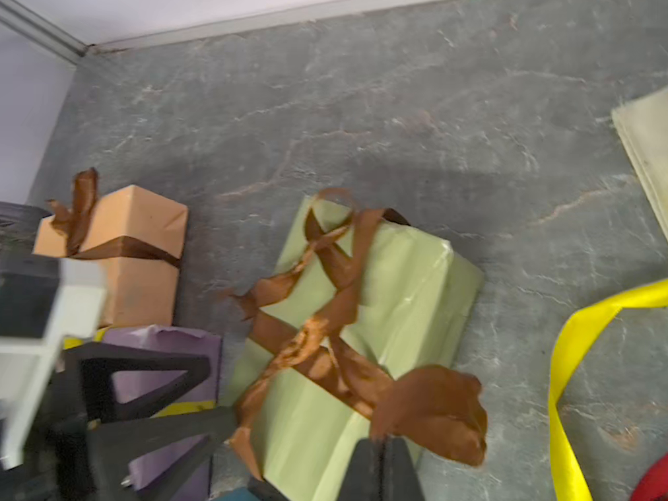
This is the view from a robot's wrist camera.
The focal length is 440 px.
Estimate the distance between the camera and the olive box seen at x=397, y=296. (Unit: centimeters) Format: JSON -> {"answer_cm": 27.3}
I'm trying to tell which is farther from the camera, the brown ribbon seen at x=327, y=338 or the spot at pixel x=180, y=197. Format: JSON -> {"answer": "spot at pixel x=180, y=197"}
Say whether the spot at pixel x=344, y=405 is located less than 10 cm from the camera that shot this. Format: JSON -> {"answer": false}
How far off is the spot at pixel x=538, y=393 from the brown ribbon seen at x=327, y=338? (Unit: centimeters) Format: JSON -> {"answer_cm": 13.8}
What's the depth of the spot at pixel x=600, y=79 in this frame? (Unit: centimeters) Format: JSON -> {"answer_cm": 29.6}
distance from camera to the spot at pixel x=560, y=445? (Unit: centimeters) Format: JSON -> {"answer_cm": 25.6}
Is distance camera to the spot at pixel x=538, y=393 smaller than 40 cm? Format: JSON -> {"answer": true}
